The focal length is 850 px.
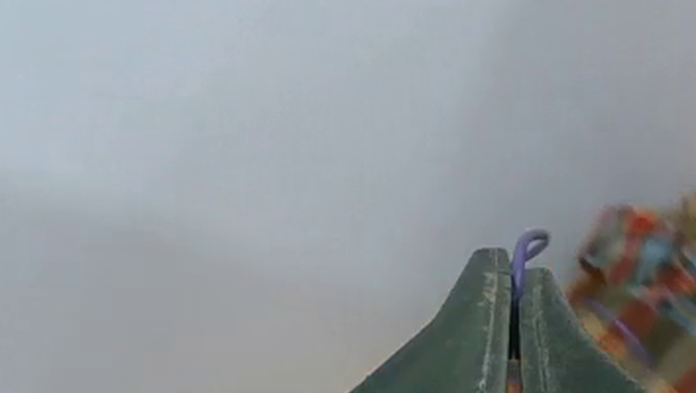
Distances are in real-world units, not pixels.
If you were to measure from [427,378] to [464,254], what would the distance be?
0.726 meters

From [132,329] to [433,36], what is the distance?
342 mm

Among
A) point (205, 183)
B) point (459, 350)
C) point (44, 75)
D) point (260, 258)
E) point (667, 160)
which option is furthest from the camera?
point (667, 160)

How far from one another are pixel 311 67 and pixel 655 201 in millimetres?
428

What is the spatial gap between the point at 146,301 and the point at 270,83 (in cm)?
20.5

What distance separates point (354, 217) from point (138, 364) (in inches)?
8.44

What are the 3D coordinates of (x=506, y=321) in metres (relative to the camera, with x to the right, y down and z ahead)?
(0.021, 0.017, 0.111)

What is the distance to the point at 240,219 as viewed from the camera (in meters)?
0.725

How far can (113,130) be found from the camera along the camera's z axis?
65.7cm

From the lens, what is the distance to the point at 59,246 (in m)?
0.684

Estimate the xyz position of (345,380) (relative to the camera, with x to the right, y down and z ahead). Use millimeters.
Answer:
(1, 177, 843)

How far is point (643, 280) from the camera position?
0.728 metres

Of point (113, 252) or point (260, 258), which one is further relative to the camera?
point (260, 258)

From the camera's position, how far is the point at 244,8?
646 mm

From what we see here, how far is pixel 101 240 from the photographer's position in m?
0.693

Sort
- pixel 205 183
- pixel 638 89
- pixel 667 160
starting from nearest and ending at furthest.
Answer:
pixel 205 183
pixel 638 89
pixel 667 160

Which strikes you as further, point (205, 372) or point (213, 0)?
point (205, 372)

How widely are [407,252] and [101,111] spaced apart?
29.8 cm

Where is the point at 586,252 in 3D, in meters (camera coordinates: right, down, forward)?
(0.246, 0.058, 0.852)

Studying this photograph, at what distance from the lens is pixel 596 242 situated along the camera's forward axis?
838mm

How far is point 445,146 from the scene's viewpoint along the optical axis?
761 millimetres

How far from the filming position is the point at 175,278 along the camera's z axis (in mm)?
730

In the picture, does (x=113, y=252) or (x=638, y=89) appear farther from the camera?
(x=638, y=89)
